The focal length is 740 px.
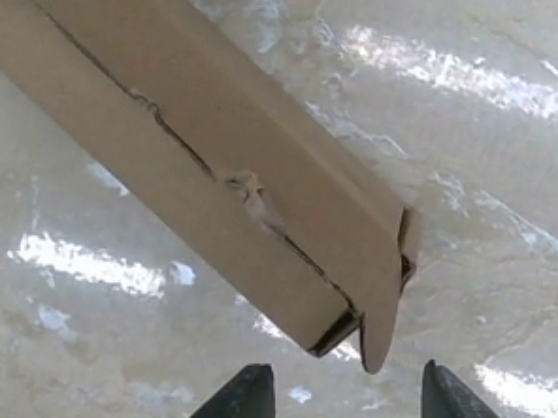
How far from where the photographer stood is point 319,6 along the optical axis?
0.295 meters

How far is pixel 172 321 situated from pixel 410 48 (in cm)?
14.6

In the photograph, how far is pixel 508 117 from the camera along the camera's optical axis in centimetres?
28.8

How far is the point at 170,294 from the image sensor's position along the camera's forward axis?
312mm

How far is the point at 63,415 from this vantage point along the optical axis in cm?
32.2

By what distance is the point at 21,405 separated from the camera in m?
0.324

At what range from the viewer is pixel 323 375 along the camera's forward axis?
1.003 ft

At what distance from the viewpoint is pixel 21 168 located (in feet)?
1.037

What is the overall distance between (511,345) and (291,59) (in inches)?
5.72

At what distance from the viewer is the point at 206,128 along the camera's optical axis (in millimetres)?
199

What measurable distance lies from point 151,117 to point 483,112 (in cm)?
14.5

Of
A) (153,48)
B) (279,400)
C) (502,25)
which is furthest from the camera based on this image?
(279,400)

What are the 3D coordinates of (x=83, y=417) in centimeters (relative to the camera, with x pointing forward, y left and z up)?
(32.1, 8.4, -9.0)

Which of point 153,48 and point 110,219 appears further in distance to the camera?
point 110,219

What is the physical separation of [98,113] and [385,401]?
17.2 centimetres

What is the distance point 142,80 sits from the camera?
0.655 ft

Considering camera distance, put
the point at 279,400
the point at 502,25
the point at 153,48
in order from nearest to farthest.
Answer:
1. the point at 153,48
2. the point at 502,25
3. the point at 279,400

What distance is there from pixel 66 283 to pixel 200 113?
0.147m

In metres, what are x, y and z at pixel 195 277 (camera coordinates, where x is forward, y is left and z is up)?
(0.310, 0.034, -0.029)

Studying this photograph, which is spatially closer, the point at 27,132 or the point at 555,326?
the point at 555,326

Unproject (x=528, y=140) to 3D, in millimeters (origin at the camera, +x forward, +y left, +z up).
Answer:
(288, -98, 27)

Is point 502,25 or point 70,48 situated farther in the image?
point 502,25
